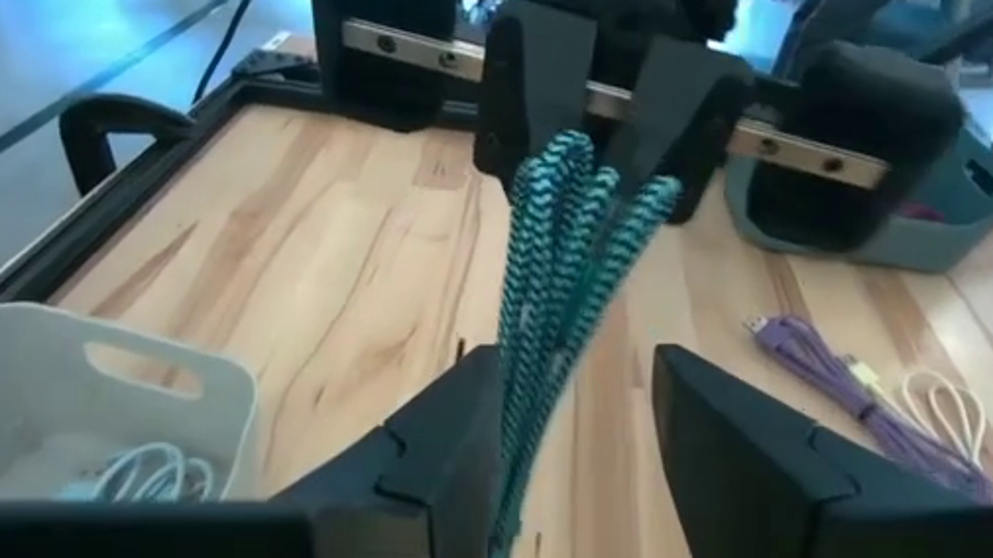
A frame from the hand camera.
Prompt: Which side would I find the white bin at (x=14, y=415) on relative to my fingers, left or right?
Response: left

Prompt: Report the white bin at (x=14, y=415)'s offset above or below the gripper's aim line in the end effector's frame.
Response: down by 110 mm

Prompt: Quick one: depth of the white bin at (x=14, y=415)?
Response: 295 mm

